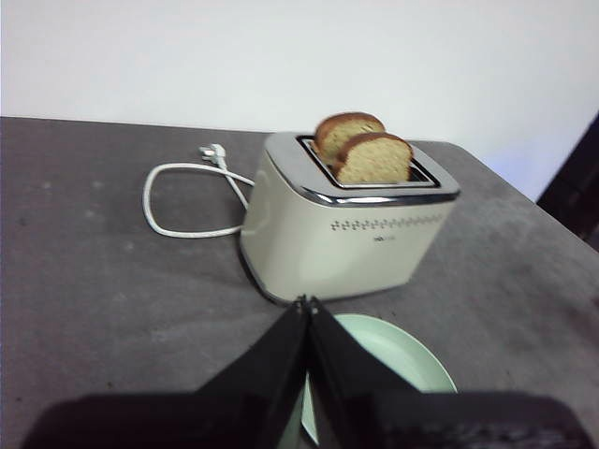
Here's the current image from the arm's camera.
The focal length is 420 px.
- How far is the spot at pixel (426, 260) from where the picture was taken?
- I'd say 72.0cm.
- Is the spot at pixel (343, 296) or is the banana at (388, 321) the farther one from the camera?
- I don't see any banana in this image.
- What's the z-distance of the spot at pixel (306, 54) from the camera?
- Somewhere near 87.6cm.
- Give the pixel coordinates of any bread.
- (374, 159)
